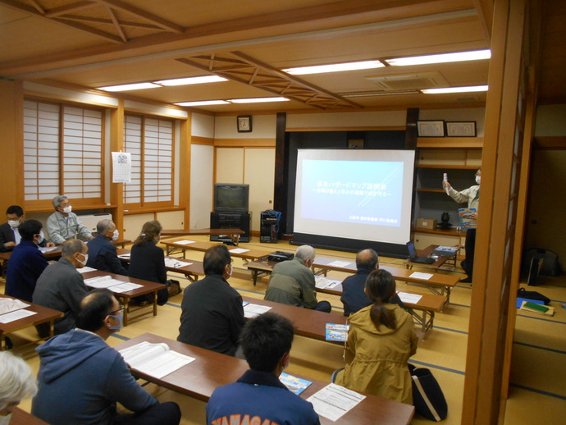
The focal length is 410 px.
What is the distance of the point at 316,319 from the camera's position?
123 inches

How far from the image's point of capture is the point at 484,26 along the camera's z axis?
3105 millimetres

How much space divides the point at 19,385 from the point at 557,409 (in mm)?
3322

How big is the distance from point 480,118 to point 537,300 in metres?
3.40

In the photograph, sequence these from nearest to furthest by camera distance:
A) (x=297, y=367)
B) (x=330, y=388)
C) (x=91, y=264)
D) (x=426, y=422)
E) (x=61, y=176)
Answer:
(x=330, y=388)
(x=426, y=422)
(x=297, y=367)
(x=91, y=264)
(x=61, y=176)

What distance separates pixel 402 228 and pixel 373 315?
17.9 ft

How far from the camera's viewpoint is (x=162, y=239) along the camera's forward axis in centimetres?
823

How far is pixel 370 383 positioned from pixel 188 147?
7.77m

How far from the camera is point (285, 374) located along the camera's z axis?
218cm

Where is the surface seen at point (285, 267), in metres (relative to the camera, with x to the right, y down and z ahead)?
(0.02, 0.50, 3.67)

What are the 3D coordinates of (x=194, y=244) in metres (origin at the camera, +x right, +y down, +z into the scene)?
(-1.35, 0.48, 6.21)

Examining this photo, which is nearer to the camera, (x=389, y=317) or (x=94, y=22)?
(x=389, y=317)

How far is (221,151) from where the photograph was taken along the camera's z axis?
10.0m

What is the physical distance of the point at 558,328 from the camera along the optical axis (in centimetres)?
446

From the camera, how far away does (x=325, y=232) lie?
8250 millimetres

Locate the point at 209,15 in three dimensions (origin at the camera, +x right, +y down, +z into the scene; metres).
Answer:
(-0.62, -1.65, 3.42)

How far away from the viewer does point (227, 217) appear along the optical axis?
8.94 meters

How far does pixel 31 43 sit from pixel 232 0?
2818mm

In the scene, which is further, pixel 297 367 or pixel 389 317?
pixel 297 367

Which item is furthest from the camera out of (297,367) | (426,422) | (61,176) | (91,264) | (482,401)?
(61,176)

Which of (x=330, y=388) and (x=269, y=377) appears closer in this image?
(x=269, y=377)

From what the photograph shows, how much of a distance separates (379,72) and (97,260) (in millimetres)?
4015

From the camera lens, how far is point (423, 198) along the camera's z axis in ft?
26.8
